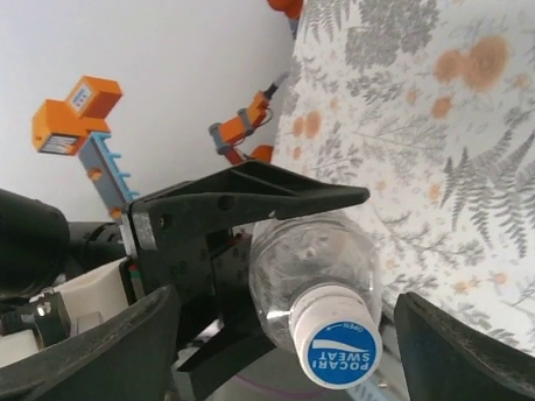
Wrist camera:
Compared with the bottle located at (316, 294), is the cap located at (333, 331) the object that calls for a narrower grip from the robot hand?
yes

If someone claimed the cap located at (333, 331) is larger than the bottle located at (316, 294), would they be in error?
yes

